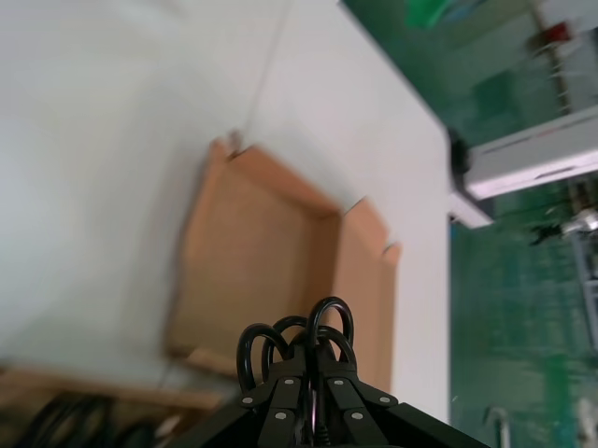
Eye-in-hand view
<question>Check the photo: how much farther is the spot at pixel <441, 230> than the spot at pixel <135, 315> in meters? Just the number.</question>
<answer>0.488</answer>
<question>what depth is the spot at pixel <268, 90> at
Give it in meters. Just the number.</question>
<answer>0.545</answer>
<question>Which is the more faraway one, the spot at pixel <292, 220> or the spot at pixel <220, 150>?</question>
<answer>spot at pixel <292, 220></answer>
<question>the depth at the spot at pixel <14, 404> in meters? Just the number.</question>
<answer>0.267</answer>
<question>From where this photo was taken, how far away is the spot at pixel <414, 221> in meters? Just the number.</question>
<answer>0.759</answer>
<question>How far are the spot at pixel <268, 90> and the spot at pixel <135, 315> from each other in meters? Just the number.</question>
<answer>0.367</answer>
